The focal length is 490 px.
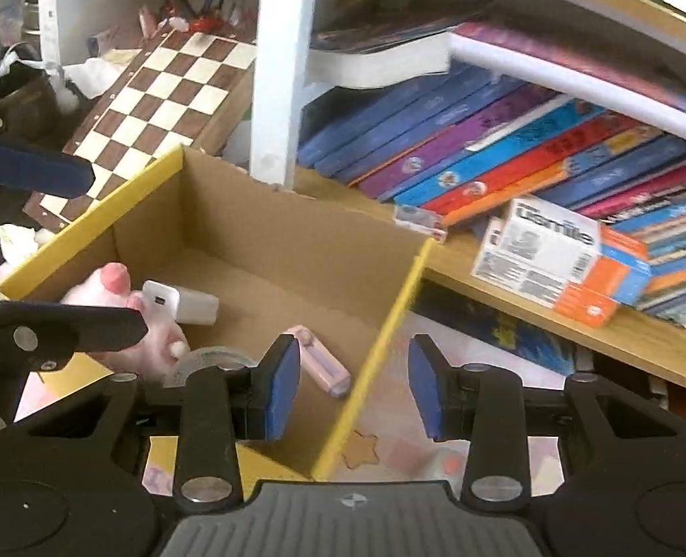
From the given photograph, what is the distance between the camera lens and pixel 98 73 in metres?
0.553

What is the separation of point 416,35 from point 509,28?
88mm

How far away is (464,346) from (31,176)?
38.6 cm

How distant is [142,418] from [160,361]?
0.265m

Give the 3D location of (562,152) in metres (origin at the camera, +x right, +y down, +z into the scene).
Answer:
(0.199, -0.110, 0.404)

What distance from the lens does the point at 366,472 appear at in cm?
34.9

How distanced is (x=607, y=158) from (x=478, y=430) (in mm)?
401

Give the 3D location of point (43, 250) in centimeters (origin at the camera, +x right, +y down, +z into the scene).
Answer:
(-20.6, -1.4, 29.6)

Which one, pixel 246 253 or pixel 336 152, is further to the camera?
pixel 336 152

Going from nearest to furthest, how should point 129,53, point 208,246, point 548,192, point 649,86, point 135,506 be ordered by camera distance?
point 135,506 < point 649,86 < point 548,192 < point 208,246 < point 129,53

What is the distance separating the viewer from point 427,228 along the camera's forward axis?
47.7cm

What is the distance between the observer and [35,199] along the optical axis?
1.403ft

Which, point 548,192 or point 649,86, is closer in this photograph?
point 649,86

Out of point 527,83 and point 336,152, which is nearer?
point 527,83

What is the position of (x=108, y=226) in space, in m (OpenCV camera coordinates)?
(-0.184, -0.037, 0.355)

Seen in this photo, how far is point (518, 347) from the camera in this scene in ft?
1.749

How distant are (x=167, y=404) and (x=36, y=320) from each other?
0.050 metres

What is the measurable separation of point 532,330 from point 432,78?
0.316m

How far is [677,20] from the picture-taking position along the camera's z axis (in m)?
0.239

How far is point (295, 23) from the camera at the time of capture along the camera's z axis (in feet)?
1.126

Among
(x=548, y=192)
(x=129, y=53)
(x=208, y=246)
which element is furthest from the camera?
(x=129, y=53)

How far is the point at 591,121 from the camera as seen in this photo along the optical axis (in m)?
0.377

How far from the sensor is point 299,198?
1.283 ft
